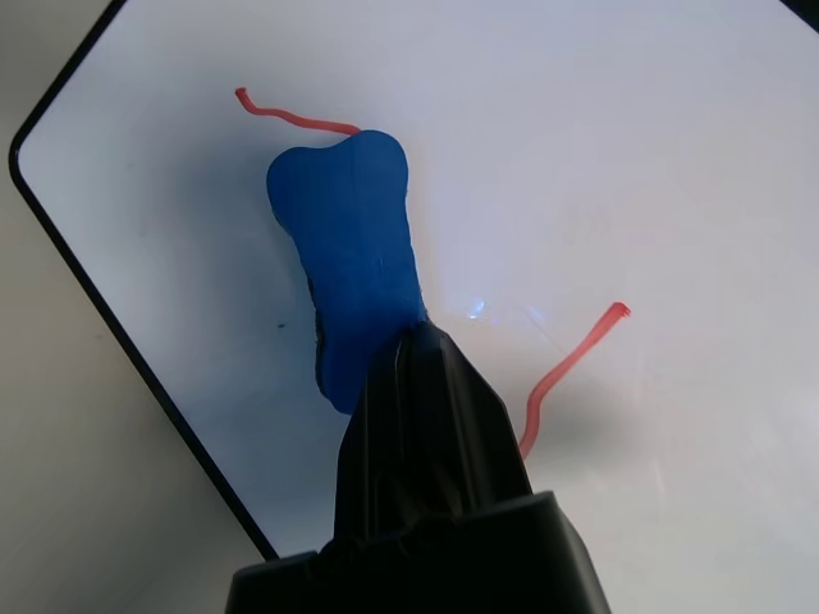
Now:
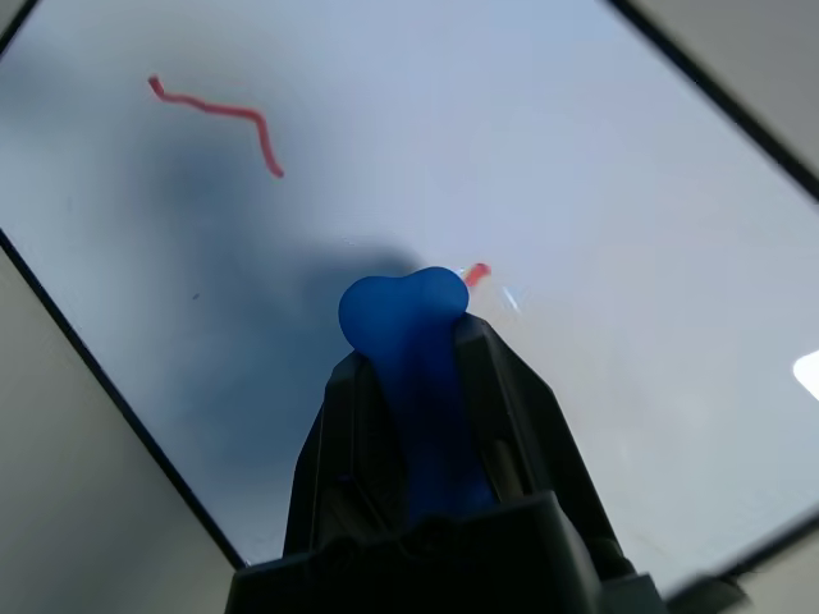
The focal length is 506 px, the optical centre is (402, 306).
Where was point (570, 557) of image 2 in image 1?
on the gripper
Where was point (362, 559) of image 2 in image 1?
on the gripper
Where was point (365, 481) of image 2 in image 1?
on the gripper
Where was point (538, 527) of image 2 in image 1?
on the gripper
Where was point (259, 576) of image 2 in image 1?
on the gripper
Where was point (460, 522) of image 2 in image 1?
on the gripper
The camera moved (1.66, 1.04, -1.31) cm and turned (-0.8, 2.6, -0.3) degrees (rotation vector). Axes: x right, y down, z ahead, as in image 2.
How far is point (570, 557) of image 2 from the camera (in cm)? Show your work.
Same point in image 1: it moves with the camera, so can't triangulate
Estimated depth ≈ 5.8 cm
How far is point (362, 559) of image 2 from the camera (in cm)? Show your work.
Same point in image 1: it moves with the camera, so can't triangulate
Estimated depth ≈ 6.6 cm
